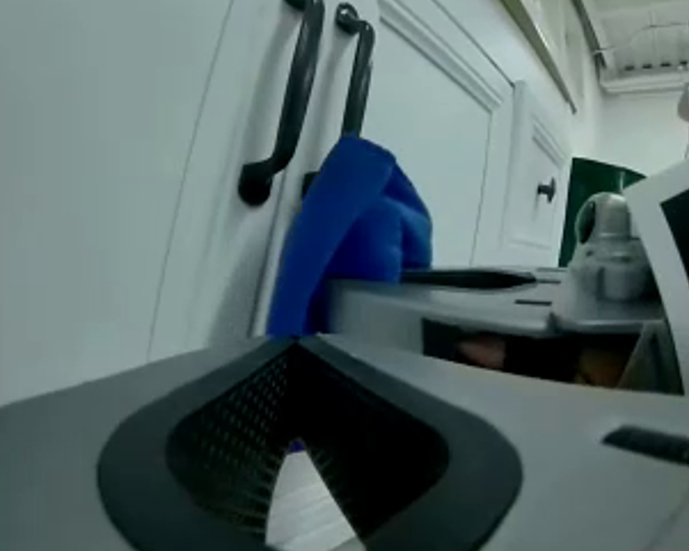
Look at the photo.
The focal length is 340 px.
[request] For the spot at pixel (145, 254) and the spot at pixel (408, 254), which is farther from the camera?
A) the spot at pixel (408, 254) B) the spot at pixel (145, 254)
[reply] A
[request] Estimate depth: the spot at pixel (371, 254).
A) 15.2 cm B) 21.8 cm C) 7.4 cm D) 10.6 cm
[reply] A
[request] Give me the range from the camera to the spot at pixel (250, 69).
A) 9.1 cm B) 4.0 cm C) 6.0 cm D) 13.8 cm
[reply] D
